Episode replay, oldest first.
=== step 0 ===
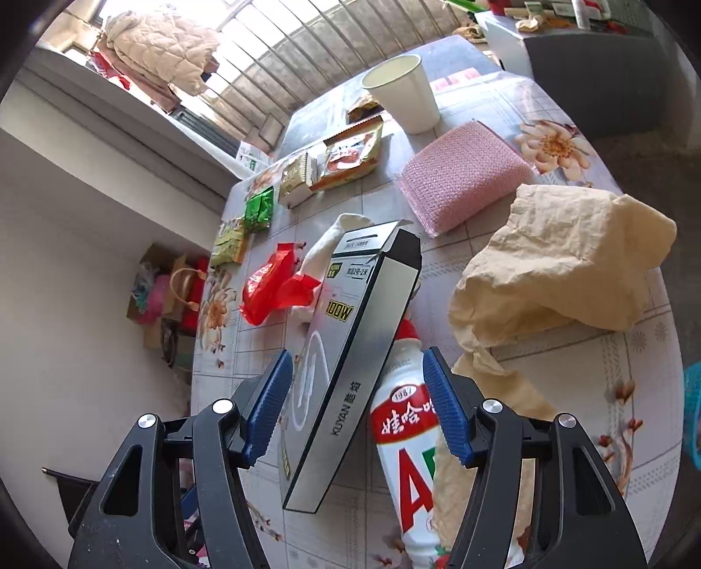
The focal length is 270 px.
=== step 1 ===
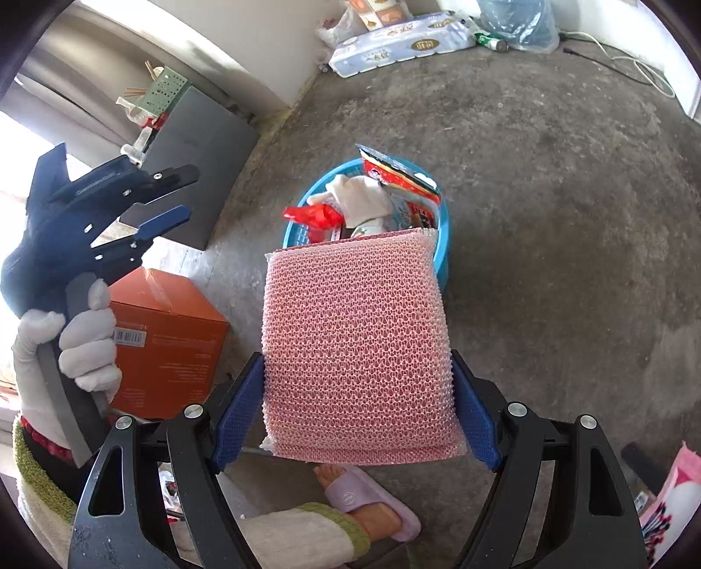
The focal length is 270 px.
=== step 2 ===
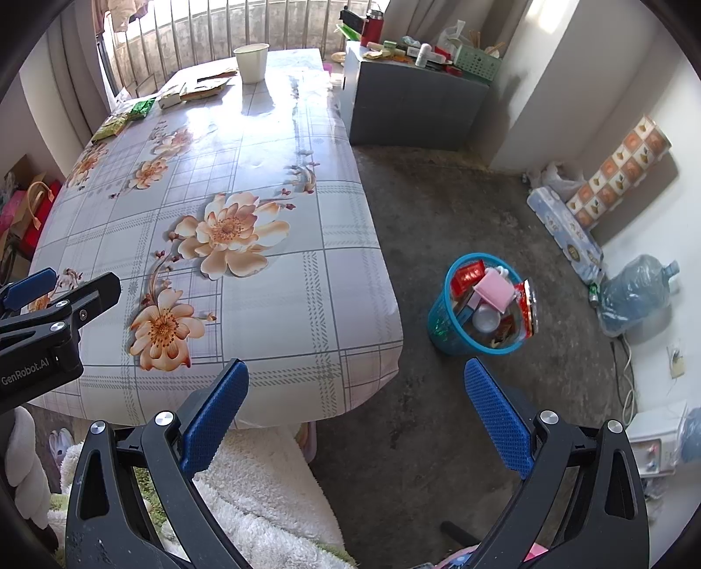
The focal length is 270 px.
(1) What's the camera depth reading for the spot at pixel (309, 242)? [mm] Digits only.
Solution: 256
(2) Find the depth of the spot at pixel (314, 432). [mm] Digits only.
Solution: 593
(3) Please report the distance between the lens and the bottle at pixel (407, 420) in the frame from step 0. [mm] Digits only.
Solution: 115
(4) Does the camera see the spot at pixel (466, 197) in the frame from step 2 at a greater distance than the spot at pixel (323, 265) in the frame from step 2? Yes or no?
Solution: yes
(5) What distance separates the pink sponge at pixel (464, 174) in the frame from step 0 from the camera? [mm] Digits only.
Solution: 173
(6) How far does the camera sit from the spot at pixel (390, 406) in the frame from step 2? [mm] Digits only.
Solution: 650
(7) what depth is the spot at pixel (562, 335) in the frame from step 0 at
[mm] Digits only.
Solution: 127
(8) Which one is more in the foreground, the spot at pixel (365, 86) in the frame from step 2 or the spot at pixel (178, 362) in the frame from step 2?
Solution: spot at pixel (178, 362) in the frame from step 2
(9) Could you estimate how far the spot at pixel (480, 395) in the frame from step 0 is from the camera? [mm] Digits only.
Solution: 80
